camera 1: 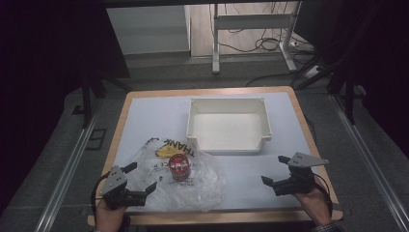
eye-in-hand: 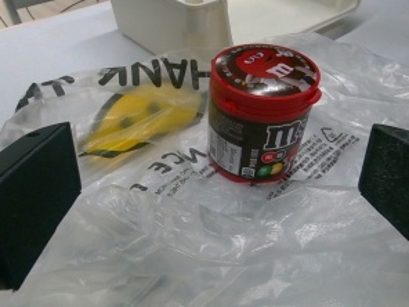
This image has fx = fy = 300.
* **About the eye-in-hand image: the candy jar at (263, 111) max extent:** 90 mm
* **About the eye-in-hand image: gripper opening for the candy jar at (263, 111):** 58 mm
